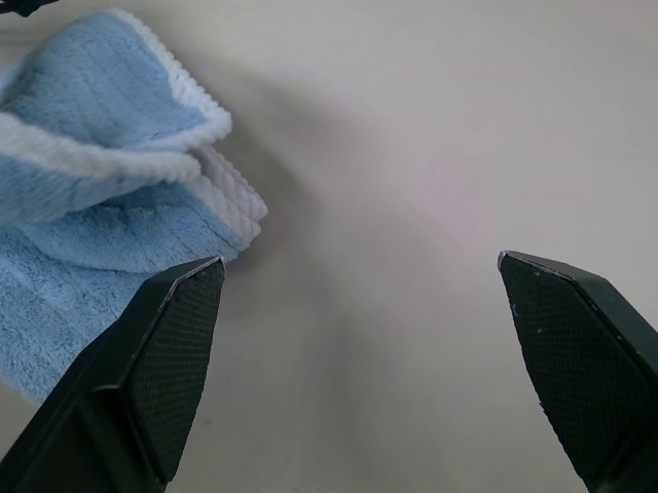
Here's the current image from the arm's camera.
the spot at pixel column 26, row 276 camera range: 5.1in
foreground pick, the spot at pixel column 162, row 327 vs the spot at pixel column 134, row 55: the spot at pixel column 162, row 327
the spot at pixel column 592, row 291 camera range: 2.8in
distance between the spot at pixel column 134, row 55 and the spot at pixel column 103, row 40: 0.6in
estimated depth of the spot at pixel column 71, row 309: 4.7in
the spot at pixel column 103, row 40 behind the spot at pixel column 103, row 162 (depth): 2.8in
